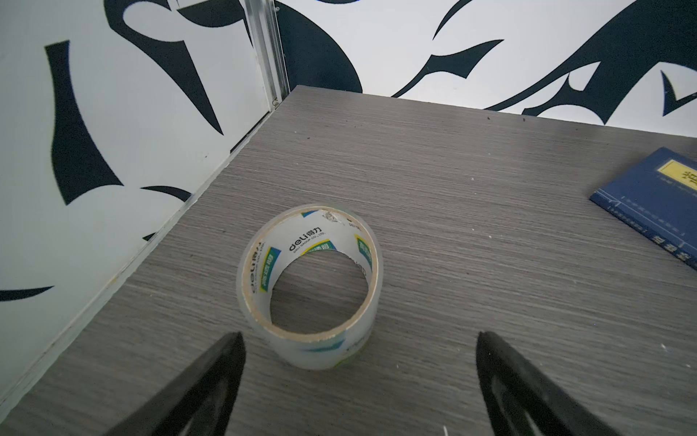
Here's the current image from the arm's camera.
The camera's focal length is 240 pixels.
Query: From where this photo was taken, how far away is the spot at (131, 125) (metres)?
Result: 0.24 metres.
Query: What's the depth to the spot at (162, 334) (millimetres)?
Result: Maybe 168 millimetres.
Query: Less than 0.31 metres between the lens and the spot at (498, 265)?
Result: yes
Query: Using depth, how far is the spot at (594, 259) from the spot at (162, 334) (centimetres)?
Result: approx 34 centimetres
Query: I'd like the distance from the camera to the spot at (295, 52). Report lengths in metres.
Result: That's 0.42 metres.
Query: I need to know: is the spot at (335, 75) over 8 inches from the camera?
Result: yes
